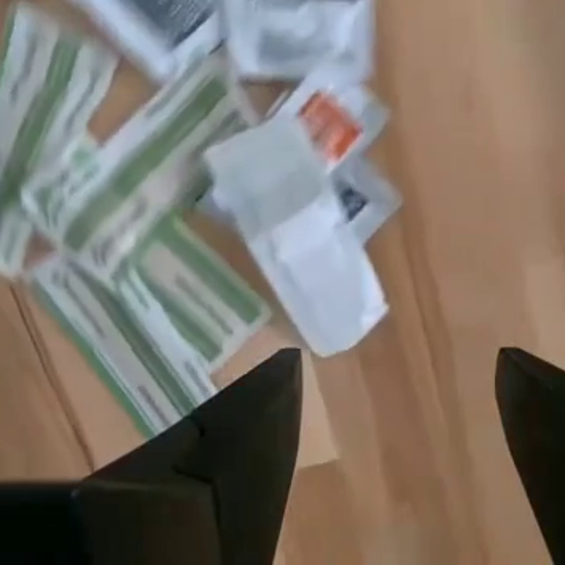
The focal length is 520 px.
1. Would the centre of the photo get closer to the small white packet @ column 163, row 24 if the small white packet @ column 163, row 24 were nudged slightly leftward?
no
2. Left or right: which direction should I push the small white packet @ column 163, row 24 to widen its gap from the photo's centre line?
left
